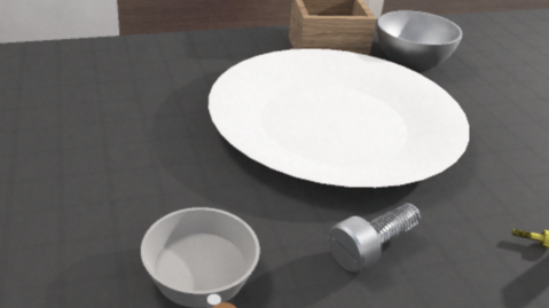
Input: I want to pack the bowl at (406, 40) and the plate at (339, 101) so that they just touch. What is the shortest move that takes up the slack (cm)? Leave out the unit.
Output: 2
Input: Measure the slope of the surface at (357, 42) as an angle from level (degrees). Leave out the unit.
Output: 90
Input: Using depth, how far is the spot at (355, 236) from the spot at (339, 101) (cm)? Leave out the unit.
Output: 25
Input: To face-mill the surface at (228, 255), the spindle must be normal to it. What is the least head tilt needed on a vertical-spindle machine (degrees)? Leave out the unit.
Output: 0
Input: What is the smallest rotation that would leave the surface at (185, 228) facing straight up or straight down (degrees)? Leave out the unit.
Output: 69
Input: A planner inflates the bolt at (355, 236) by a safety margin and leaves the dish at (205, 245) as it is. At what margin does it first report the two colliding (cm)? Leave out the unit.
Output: 6
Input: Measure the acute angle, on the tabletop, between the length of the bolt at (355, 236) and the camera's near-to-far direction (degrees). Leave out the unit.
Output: 49
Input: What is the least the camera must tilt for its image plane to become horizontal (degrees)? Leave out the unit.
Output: 54
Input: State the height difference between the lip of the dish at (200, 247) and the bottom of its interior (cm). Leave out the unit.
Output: 2
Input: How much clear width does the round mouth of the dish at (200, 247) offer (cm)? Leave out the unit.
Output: 8
